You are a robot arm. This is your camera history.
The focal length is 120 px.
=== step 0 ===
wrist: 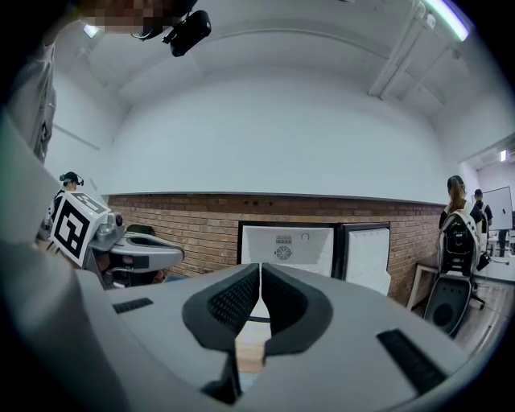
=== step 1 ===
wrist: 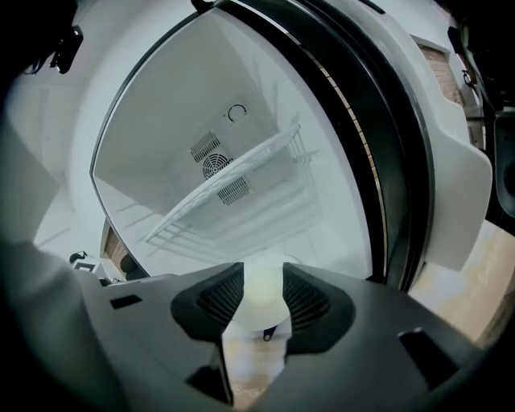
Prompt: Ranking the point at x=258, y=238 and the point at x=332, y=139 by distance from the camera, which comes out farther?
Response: point at x=258, y=238

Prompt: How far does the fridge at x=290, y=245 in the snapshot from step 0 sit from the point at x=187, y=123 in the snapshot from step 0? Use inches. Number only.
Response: 55

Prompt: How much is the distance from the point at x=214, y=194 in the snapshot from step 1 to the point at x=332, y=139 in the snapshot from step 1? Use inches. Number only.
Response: 12

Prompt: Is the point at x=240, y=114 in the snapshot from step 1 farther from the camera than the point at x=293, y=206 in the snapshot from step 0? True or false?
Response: false

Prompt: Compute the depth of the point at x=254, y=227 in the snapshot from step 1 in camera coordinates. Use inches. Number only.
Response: 14

